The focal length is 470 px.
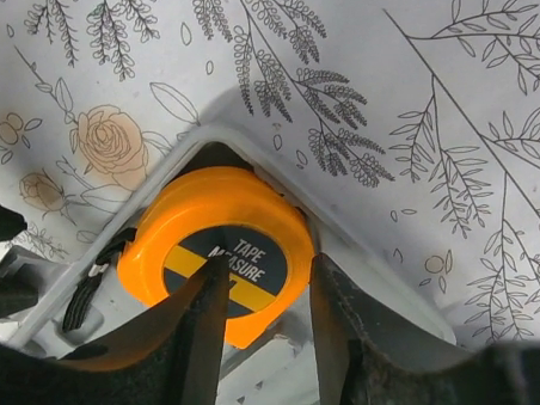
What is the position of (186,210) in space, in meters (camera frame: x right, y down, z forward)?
(-0.025, 0.002, 0.140)

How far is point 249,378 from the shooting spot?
18.9 centimetres

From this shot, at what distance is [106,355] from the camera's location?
68 millimetres

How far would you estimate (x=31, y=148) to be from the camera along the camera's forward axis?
18.0 cm

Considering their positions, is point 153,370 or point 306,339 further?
point 306,339

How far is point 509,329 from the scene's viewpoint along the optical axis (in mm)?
183

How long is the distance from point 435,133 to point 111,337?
0.122 metres

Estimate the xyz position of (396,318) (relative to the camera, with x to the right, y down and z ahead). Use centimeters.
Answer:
(2.4, 2.2, 8.9)

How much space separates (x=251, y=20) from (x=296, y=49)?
1.7cm

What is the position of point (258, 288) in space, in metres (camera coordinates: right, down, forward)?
(-0.004, 0.028, 0.154)

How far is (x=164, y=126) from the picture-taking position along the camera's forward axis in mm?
169

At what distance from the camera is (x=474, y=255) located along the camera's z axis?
17.3 centimetres

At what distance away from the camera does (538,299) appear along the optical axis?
0.579 ft

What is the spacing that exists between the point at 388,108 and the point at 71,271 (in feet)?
0.426

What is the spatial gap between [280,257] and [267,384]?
78 millimetres

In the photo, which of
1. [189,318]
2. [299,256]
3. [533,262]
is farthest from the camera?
[533,262]

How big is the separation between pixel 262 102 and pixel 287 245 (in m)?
0.050

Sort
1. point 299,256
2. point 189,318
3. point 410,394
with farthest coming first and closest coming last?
point 299,256 > point 189,318 > point 410,394

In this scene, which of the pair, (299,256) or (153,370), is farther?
(299,256)

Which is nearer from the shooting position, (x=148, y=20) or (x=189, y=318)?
(x=189, y=318)

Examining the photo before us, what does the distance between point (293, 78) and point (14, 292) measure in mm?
118

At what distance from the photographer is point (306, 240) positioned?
0.149 m

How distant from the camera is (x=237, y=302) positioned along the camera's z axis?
0.156 m
